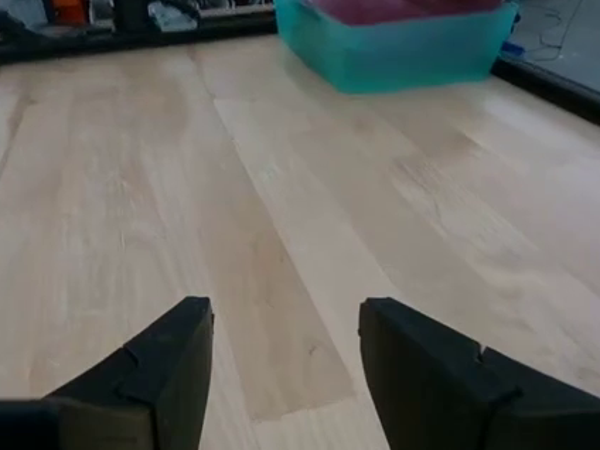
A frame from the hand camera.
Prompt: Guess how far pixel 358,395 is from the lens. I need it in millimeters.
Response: Approximately 201 millimeters

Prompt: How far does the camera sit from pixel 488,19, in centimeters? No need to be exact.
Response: Approximately 48 centimeters

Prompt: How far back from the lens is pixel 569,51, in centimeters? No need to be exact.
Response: Approximately 324 centimeters

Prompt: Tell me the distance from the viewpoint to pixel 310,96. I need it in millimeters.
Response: Approximately 476 millimeters

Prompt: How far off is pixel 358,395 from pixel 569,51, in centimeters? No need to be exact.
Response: Approximately 368 centimeters

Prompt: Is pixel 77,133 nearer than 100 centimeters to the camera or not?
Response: Yes

